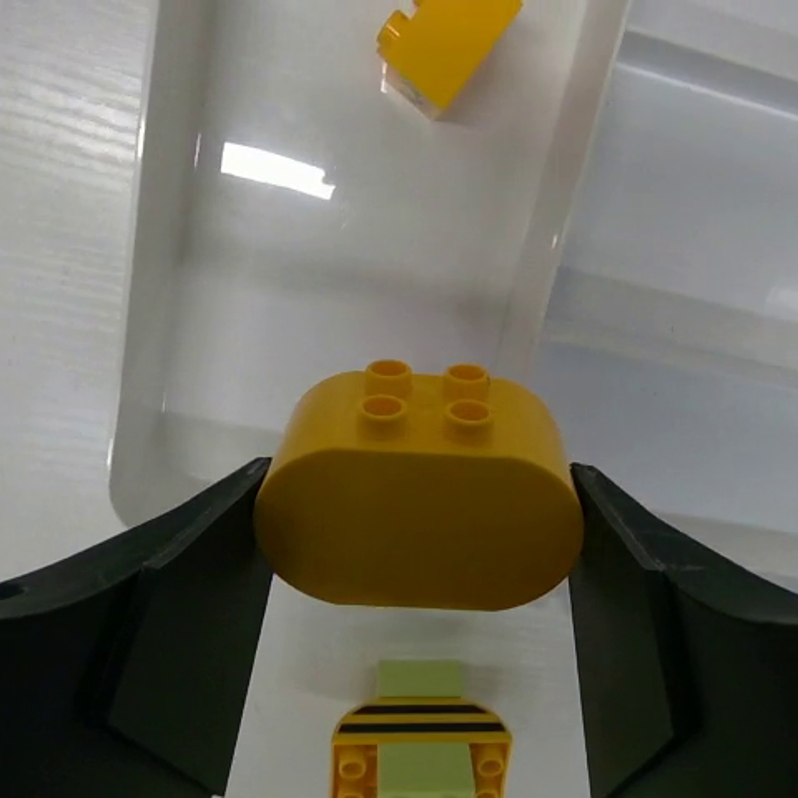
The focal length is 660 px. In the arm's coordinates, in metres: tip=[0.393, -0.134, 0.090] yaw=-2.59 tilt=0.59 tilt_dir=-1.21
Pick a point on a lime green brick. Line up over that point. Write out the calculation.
Lime green brick: at (413, 768)
Spot straight below the gripper: (414, 478)
Error right in the picture ≈ 0.002 m
Error up in the picture ≈ -0.117 m
Picture right, in the arm's axes = (cos(yaw), sin(yaw)) = (cos(-2.59), sin(-2.59)) = (-0.852, -0.524)
Picture up, in the arm's axes = (-sin(yaw), cos(yaw)) = (0.524, -0.852)
Move = error right · picture right + error up · picture up = 0.002 · (-0.852, -0.524) + (-0.117) · (0.524, -0.852) = (-0.063, 0.099) m
Goal = tip + move = (0.393, -0.134) + (-0.063, 0.099) = (0.330, -0.035) m
Distance to move = √((-0.063)² + 0.099²) = 0.117 m
Lined up before the move (within 0.02 m)? 0.117 ≥ 0.02, so no
